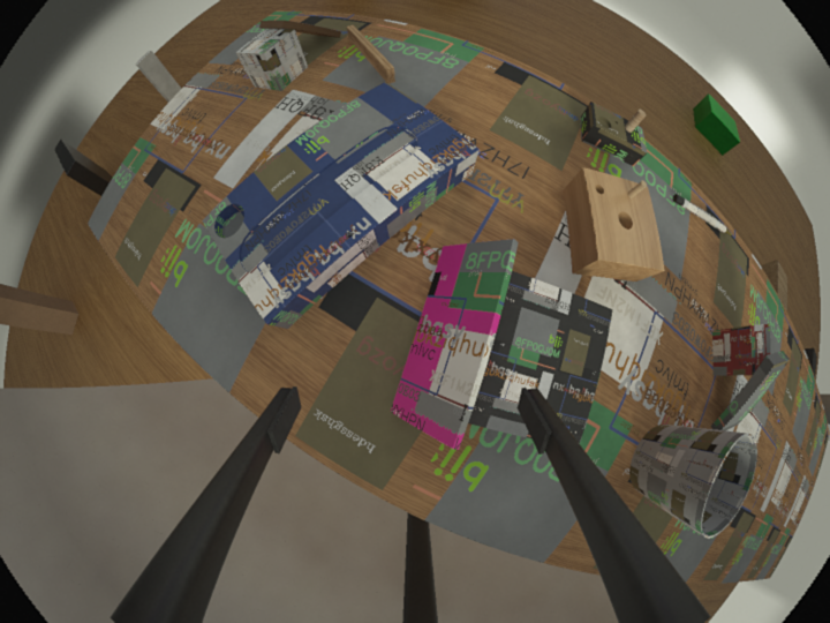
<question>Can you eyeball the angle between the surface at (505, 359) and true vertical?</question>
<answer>90 deg.</answer>
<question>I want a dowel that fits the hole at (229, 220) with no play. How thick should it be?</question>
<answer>3.2 centimetres.</answer>
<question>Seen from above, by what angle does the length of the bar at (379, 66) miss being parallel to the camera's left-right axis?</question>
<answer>64 deg.</answer>
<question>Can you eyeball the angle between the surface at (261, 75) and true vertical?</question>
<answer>0 deg.</answer>
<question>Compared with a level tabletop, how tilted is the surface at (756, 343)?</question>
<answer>1 deg.</answer>
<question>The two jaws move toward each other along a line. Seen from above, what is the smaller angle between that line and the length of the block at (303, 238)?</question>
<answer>42 deg.</answer>
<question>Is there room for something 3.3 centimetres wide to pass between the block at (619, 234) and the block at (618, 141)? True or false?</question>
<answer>True.</answer>
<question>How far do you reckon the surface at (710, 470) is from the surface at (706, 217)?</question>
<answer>32.3 centimetres.</answer>
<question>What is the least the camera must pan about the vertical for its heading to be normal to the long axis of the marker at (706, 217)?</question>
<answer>12 deg.</answer>
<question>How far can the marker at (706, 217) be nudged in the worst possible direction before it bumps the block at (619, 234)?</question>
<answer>9.8 centimetres.</answer>
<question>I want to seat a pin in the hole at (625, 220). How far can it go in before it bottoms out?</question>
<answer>1.2 centimetres.</answer>
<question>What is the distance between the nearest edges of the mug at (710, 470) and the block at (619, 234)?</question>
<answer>15.0 centimetres.</answer>
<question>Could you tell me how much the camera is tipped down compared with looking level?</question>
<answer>82 deg.</answer>
